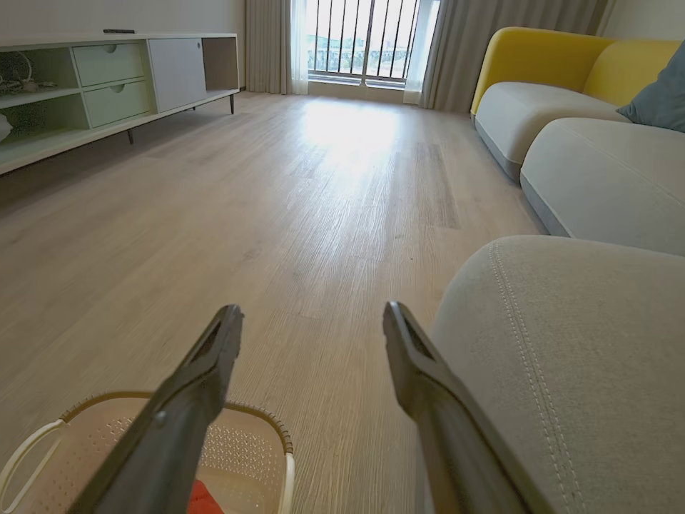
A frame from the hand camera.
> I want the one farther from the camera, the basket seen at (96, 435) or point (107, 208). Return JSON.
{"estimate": "point (107, 208)"}
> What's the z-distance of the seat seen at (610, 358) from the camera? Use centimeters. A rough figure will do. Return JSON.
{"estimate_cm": 30}
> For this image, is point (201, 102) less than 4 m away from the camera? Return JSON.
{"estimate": true}
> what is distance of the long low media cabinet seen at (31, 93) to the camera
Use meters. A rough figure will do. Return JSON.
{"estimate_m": 1.08}
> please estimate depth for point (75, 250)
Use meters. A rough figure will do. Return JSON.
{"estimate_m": 0.93}
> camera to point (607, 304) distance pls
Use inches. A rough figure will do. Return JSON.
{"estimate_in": 14}
